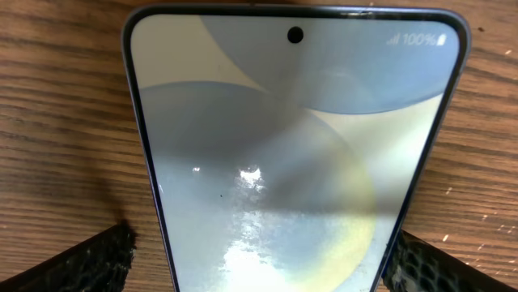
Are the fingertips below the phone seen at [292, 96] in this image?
Yes.
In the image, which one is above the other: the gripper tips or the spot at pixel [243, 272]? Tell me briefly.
The gripper tips appear above the spot at pixel [243, 272] in the image.
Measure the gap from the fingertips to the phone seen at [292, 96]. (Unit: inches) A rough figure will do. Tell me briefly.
Something like 2 inches.
